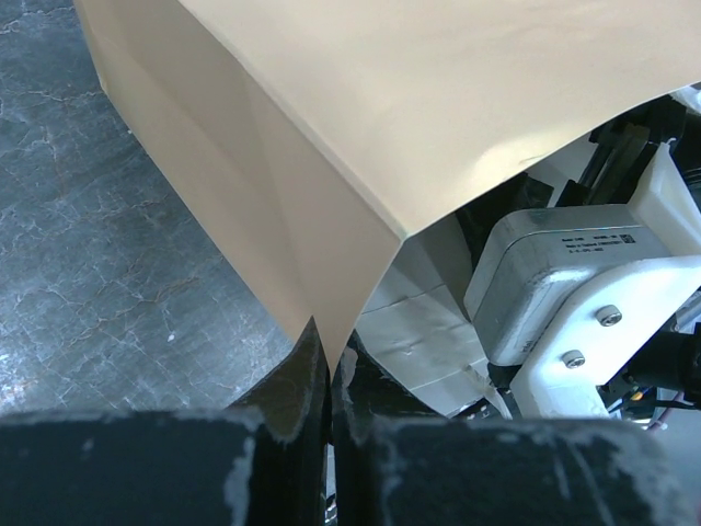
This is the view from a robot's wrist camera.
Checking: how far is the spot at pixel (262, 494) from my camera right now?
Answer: 37 mm.
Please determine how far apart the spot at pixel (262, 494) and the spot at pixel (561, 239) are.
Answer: 102 mm.
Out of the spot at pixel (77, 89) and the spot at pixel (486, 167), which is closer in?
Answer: The spot at pixel (486, 167).
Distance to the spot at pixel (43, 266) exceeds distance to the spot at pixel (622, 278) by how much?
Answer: 156 mm.
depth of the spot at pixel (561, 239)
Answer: 117 mm.
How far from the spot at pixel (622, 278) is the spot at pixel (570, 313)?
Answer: 14 mm.
